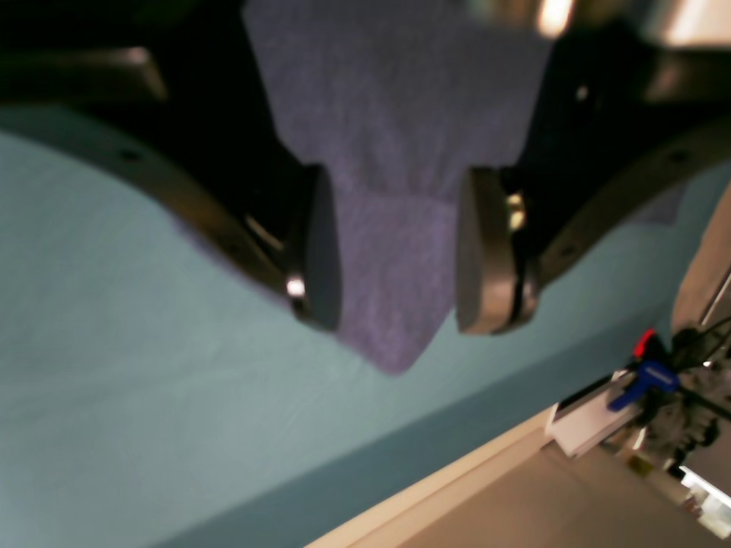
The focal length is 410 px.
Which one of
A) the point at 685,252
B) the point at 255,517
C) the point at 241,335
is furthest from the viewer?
the point at 685,252

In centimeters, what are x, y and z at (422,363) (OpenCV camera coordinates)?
(5.5, 8.6, 38.2)

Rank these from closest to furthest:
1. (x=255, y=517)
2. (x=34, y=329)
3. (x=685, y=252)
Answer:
1. (x=34, y=329)
2. (x=255, y=517)
3. (x=685, y=252)

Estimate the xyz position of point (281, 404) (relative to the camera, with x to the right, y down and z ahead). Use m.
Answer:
(-0.062, 0.097, 0.305)

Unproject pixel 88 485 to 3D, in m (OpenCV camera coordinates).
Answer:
(-0.161, 0.124, 0.253)

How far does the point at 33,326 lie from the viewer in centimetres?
20.5

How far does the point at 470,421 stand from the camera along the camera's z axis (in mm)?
481

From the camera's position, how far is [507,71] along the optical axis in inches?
11.51

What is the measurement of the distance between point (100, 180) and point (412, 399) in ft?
1.012

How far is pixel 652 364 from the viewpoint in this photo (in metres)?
0.749

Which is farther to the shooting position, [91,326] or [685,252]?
[685,252]

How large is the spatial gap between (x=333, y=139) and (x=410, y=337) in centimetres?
18.5

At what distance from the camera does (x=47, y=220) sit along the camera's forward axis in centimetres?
19.1

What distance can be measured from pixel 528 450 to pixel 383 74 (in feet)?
2.068

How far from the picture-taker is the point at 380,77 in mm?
242

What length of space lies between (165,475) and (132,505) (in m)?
0.026

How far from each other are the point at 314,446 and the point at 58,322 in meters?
0.209

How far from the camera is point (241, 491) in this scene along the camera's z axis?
31.9cm

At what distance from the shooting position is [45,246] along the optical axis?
194 millimetres

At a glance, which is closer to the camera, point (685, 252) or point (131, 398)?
point (131, 398)

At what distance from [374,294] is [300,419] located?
0.115m

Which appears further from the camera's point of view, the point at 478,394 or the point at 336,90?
the point at 478,394

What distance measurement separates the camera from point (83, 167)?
18.8cm
